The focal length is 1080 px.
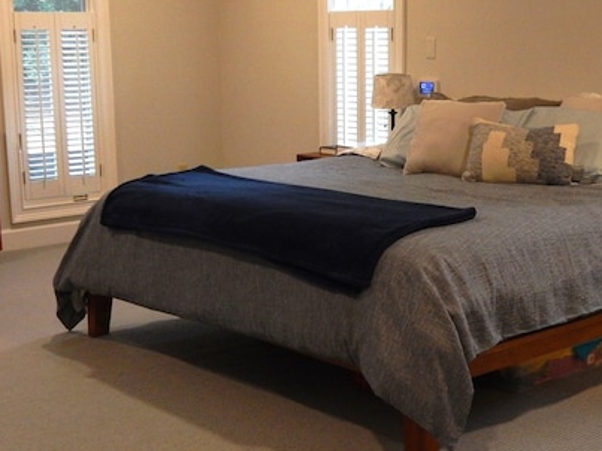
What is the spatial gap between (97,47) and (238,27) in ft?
3.20

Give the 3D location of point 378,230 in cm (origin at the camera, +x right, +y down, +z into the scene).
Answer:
(24, 2, 341)

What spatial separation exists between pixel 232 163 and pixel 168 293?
343 centimetres

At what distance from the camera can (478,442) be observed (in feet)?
11.2

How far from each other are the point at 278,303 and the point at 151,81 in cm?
375

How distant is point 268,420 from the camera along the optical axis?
144 inches

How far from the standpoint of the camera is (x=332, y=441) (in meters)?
3.46

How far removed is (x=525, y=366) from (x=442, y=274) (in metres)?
0.80

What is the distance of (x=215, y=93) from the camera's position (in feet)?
24.3

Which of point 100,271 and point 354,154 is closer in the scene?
point 100,271

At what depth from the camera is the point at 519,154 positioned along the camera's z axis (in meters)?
4.44

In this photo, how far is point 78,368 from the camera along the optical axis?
4.27m

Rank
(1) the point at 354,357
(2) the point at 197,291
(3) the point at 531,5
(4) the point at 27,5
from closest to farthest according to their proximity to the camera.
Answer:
1. (1) the point at 354,357
2. (2) the point at 197,291
3. (3) the point at 531,5
4. (4) the point at 27,5

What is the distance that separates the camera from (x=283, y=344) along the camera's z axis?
11.9 ft

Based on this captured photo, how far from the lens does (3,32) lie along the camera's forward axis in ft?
20.8

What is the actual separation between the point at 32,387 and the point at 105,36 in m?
3.25

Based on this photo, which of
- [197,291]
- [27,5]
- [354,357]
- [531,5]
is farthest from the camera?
[27,5]

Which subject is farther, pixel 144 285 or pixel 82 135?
pixel 82 135

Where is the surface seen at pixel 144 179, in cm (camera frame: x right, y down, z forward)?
(-65, -19, 456)

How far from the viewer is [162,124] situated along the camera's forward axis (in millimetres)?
7176

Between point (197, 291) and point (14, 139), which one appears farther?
point (14, 139)

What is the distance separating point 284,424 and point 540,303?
0.93 metres

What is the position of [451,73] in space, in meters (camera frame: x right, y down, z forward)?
(0.81, -0.82, 5.82)
